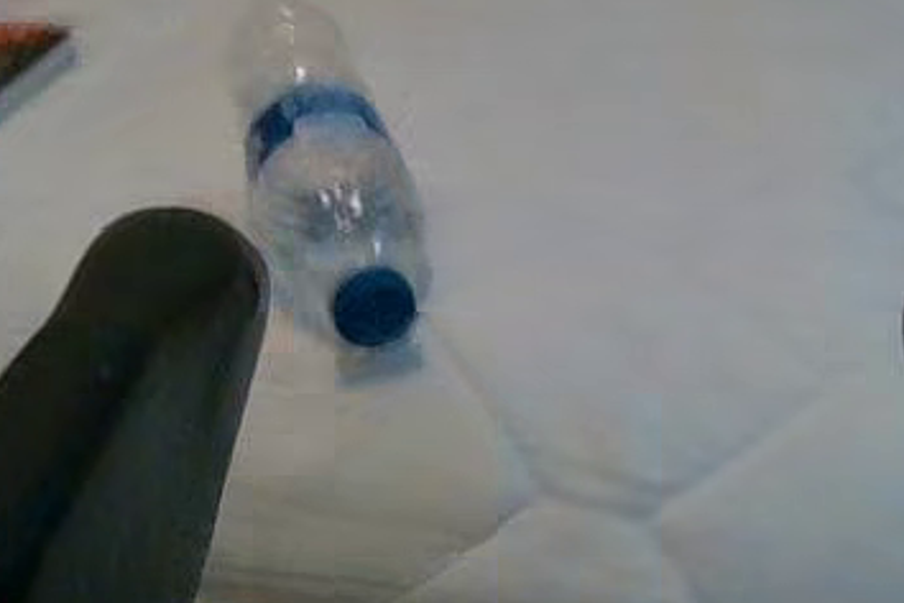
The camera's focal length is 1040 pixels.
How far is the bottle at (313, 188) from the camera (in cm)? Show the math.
Actual size ≈ 6.3 cm
Opposite edges: (249, 215), (400, 154)
Apparent size = √((400 − 249)² + (215 − 154)²) = 163 px
Depth = focal length × actual size ÷ apparent size = 1040 × 6.3 ÷ 163 = 40.2 cm
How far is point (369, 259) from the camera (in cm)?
36.2
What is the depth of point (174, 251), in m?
0.092
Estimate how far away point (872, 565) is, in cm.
32.0
